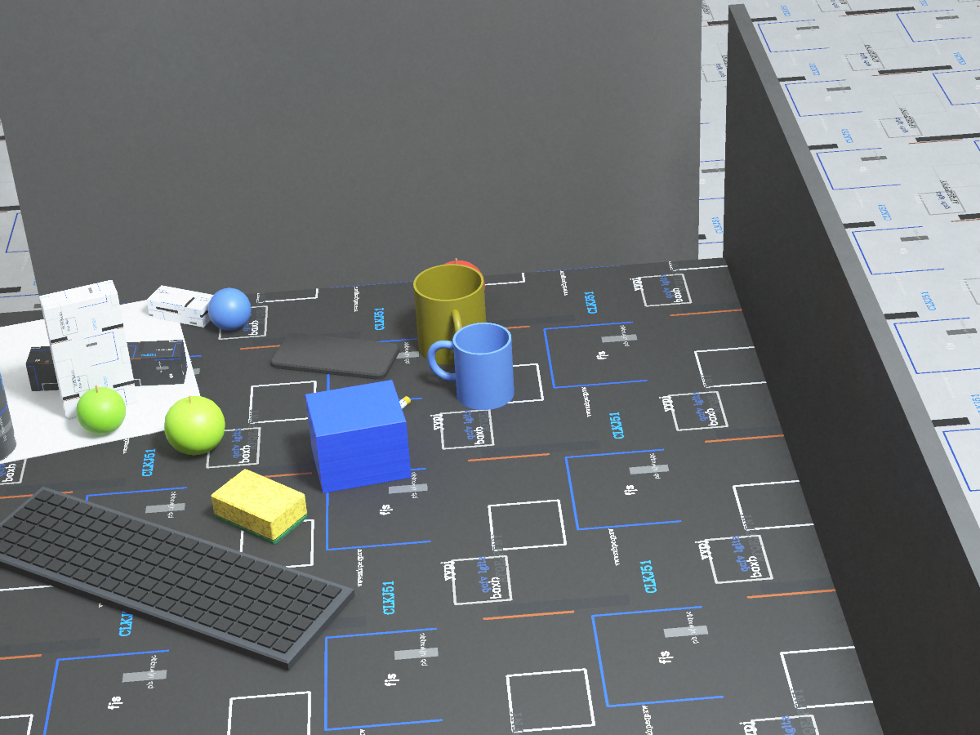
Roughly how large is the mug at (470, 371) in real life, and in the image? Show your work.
Real size ≈ 10.3 cm
Edge pixels: (468, 325), (472, 407)
Size in pixels = √((472 − 468)² + (407 − 325)²) = 82 px
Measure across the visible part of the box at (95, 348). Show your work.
Real size ≈ 9.0 cm
Edge pixels: (52, 357), (125, 342)
Size in pixels = √((125 − 52)² + (357 − 342)²) = 75 px
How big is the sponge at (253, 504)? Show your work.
Real size ≈ 10.3 cm
Edge pixels: (218, 489), (299, 523)
Size in pixels = √((299 − 218)² + (523 − 489)²) = 88 px
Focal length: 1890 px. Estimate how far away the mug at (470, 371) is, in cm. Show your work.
Distance = focal length × real size ÷ size in pixels = 1890 × 10.3 ÷ 82 = 237.4 cm
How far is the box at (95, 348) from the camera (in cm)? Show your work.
Distance = focal length × real size ÷ size in pixels = 1890 × 9.0 ÷ 75 = 226.8 cm
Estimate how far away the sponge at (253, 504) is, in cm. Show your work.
Distance = focal length × real size ÷ size in pixels = 1890 × 10.3 ÷ 88 = 221.2 cm
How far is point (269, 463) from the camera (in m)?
2.27
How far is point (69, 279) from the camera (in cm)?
295.5
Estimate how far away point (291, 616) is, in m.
2.01
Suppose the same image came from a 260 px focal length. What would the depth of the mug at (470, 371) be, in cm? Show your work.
Distance = focal length × real size ÷ size in pixels = 260 × 10.3 ÷ 82 = 32.7 cm
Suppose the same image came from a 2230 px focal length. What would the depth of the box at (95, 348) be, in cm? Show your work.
Distance = focal length × real size ÷ size in pixels = 2230 × 9.0 ÷ 75 = 267.6 cm
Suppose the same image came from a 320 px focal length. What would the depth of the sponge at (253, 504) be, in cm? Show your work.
Distance = focal length × real size ÷ size in pixels = 320 × 10.3 ÷ 88 = 37.5 cm
